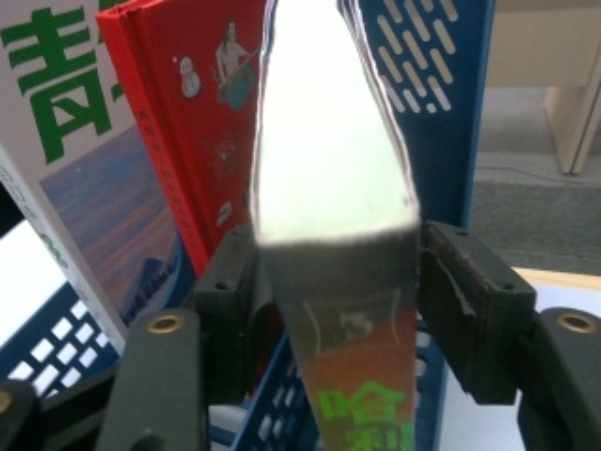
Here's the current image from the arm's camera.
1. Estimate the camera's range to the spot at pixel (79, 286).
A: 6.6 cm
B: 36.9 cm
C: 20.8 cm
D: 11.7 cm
C
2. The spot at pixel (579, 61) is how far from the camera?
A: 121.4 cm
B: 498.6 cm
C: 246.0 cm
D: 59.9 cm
A
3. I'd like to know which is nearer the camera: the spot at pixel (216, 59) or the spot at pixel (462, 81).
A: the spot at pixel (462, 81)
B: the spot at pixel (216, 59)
B
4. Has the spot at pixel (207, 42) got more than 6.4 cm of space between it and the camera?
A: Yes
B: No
A
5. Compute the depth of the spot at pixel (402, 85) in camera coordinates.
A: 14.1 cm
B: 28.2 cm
B
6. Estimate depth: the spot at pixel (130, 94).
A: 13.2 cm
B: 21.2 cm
A
